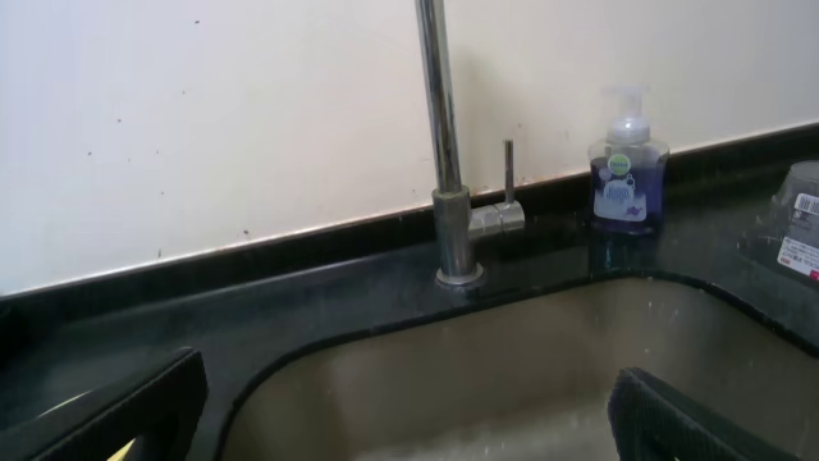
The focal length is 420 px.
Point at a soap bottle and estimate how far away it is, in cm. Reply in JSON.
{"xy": [627, 155], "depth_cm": 48.4}
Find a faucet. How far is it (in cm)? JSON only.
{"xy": [465, 224], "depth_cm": 42.3}
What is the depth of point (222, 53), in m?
0.422
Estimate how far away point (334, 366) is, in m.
0.396
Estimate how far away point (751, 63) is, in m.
0.557
